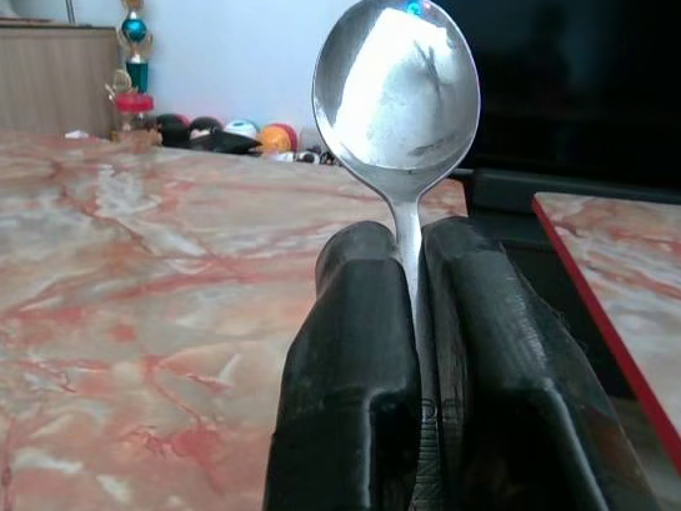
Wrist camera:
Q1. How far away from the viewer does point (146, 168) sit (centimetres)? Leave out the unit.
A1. 79.0

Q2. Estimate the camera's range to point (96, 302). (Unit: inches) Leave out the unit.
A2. 16.3

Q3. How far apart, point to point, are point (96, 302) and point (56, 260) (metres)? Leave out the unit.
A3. 0.101

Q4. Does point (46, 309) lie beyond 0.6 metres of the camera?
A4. no

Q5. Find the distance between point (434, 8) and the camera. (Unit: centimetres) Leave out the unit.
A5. 12.0

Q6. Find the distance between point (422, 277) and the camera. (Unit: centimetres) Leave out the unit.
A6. 10.3

